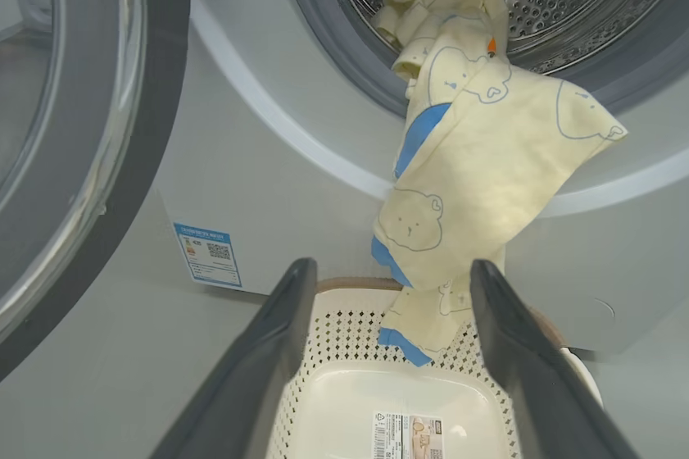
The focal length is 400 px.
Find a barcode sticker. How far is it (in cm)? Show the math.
Position in the image: (409, 433)
Endpoints: (372, 438), (443, 443)
Apparent span = √((443 − 372)² + (443 − 438)²) = 71 px
True span ≈ 8.0 cm
Depth = focal length × true span ÷ apparent span = 400 × 8.0 ÷ 71 = 45.1 cm
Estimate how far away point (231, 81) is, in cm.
31.9
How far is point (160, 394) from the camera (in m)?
0.456
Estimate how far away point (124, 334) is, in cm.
49.4
